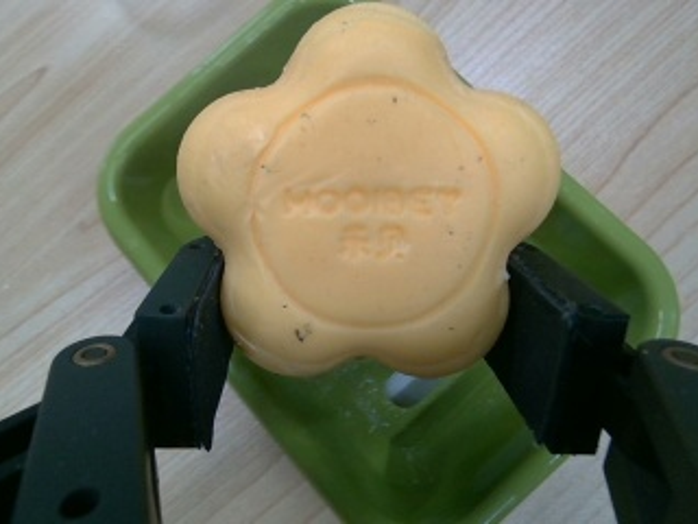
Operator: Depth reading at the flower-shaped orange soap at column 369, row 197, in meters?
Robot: The distance between the lens and the flower-shaped orange soap at column 369, row 197 is 0.064 metres.
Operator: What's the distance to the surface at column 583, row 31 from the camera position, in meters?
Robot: The distance from the camera to the surface at column 583, row 31 is 0.161 metres.
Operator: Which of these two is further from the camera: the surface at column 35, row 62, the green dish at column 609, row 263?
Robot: Of the two, the surface at column 35, row 62 and the green dish at column 609, row 263, the farther is the surface at column 35, row 62.
